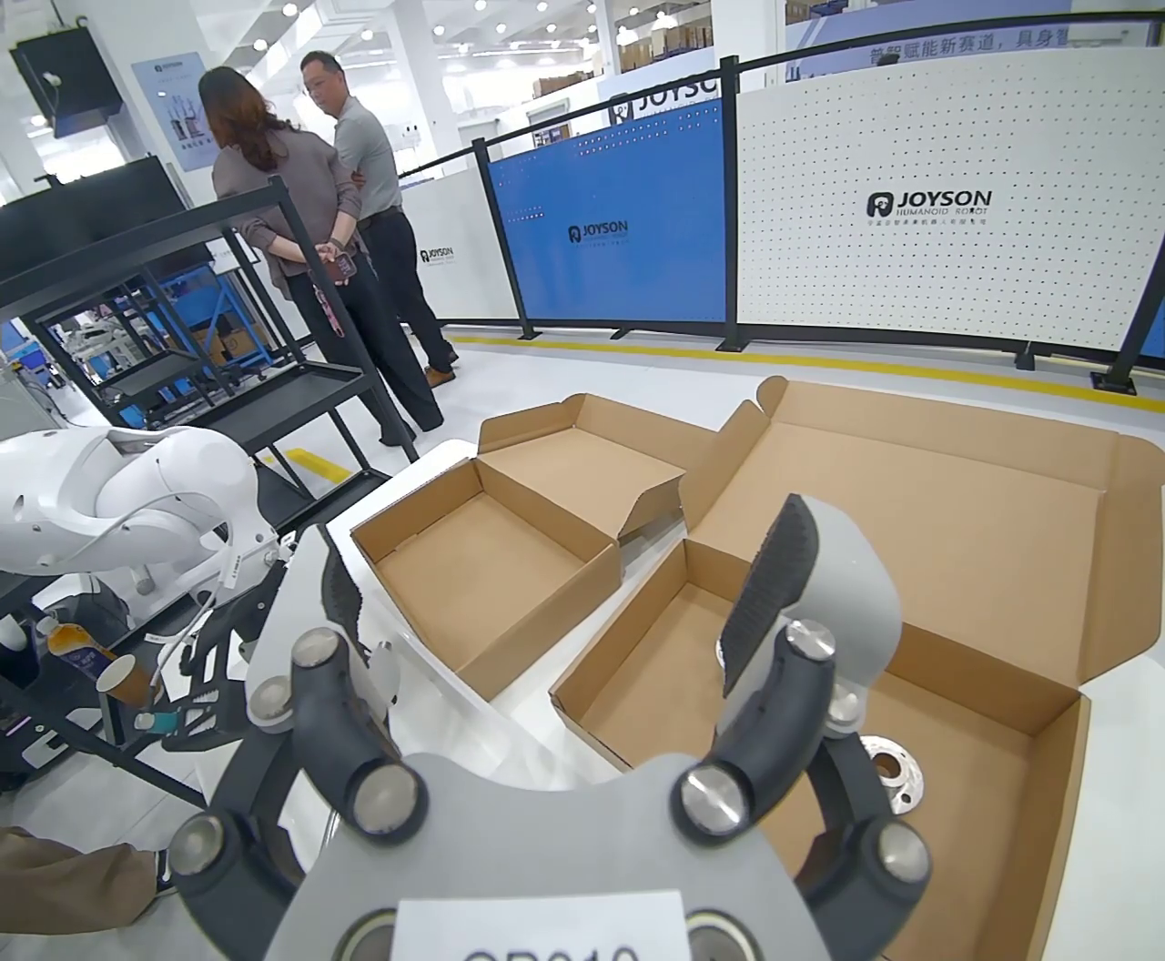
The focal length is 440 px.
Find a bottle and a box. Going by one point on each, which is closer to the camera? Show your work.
Bottle: at (78, 649), depth ≈ 66.0 cm
Box: at (491, 571), depth ≈ 55.4 cm
Compare the depths: 55.4 < 66.0
Closer to the camera: box
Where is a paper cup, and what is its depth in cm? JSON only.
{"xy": [123, 679], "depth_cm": 65.7}
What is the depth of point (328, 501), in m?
1.079
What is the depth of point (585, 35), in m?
3.213
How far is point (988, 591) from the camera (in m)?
0.318
